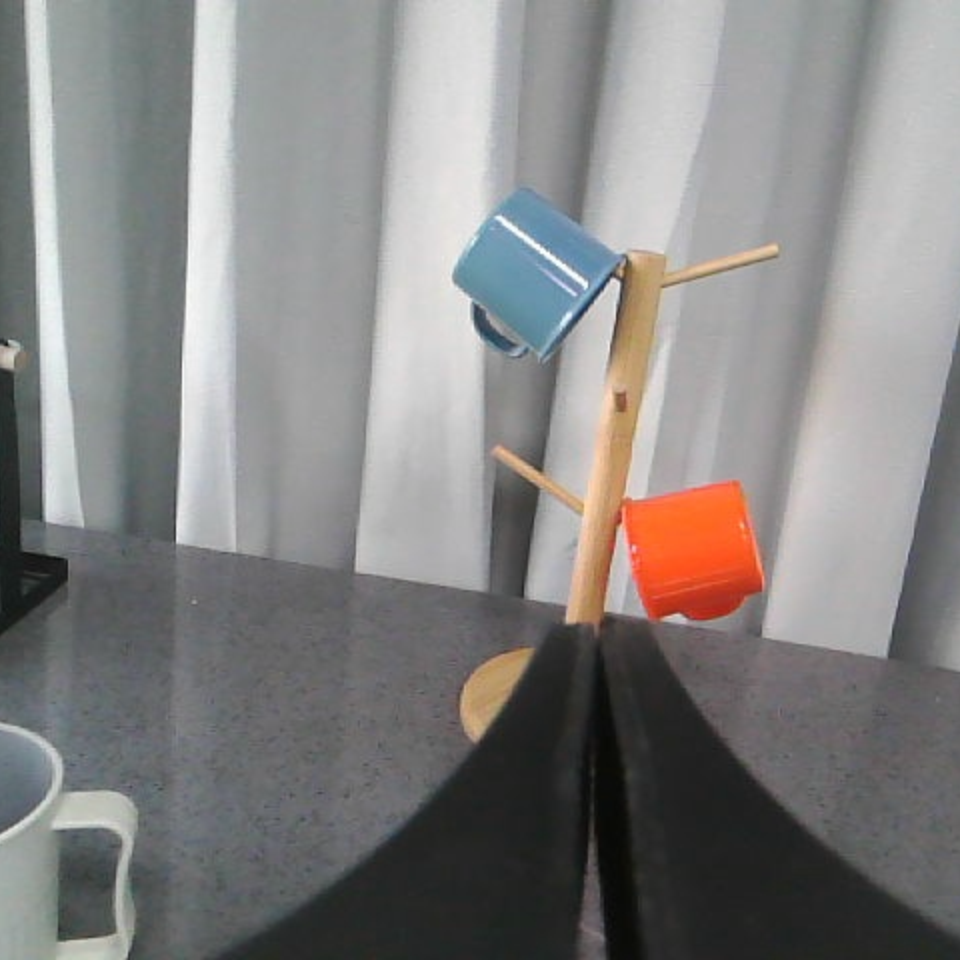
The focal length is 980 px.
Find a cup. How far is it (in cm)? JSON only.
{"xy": [531, 271], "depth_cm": 50.0}
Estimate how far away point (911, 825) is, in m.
0.56
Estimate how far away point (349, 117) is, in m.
0.68
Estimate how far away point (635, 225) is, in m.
0.67
